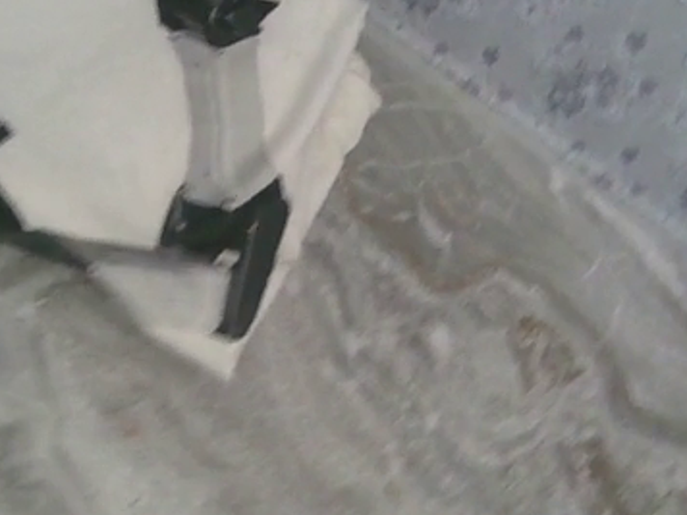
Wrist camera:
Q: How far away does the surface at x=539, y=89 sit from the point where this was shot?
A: Roughly 51.9 centimeters.
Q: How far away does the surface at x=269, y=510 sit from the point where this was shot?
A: Roughly 33.6 centimeters.
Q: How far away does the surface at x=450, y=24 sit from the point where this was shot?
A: Roughly 50.6 centimeters.
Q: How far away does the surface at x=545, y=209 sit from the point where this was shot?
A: Roughly 50.0 centimeters.
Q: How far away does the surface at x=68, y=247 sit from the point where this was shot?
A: Roughly 31.6 centimeters.
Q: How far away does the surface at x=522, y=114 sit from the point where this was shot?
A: Roughly 52.8 centimeters.
